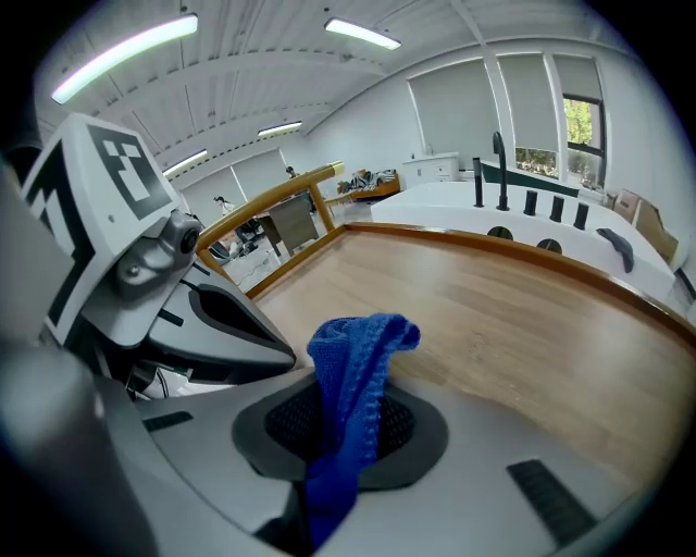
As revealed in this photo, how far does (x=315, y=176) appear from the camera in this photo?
0.938 ft

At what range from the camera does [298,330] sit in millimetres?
176

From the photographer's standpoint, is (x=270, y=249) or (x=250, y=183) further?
(x=250, y=183)

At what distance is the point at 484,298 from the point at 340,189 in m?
4.94

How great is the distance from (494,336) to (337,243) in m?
0.28

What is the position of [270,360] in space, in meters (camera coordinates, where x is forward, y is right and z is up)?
(0.106, -0.053, -0.052)

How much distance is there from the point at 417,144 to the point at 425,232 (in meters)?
3.98

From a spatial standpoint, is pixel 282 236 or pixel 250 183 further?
pixel 250 183

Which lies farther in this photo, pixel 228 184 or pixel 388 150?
pixel 228 184

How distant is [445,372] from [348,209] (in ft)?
13.67

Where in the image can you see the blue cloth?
(353,354)

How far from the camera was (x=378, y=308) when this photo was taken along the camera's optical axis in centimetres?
16.1

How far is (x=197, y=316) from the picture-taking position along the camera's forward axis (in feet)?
0.27

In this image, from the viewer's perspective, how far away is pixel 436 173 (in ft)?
7.86

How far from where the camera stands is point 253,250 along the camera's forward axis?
3.57m

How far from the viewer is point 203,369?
0.07 metres

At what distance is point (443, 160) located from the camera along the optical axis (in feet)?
7.08

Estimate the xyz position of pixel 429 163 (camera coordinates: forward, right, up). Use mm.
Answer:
(2364, 1522, 2241)
